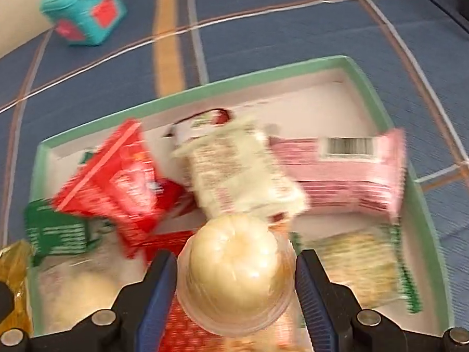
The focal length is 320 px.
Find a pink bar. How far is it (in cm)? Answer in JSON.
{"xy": [346, 173], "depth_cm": 18.6}
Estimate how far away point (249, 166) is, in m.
0.19
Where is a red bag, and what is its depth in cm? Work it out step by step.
Position in the image: (117, 185)
Endpoints: (88, 158), (159, 221)
Size in pixels = sqrt((159 - 88)^2 + (221 - 158)^2) = 95 px
Physical size ≈ 6.0 cm
Distance = focal length * physical size / size in pixels = 320 * 6.0 / 95 = 20.2 cm
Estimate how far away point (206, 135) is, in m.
0.22
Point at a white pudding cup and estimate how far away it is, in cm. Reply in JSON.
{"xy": [234, 269], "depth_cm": 10.1}
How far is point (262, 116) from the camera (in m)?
0.26
